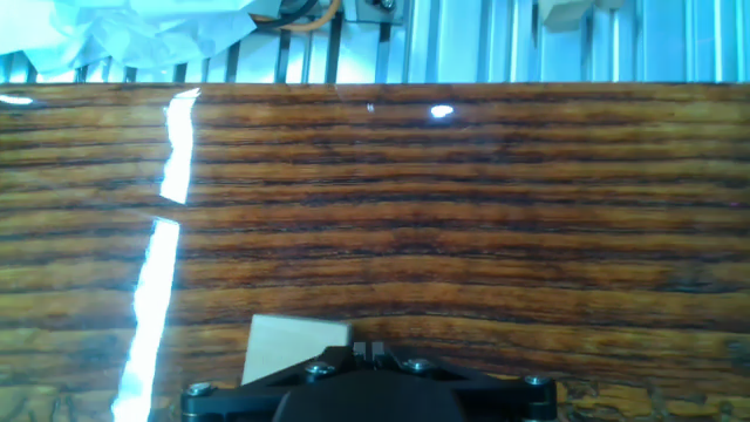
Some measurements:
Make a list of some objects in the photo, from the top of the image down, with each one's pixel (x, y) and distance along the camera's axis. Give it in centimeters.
white plastic bag: [55, 35], 39.9 cm
white block: [275, 344], 32.6 cm

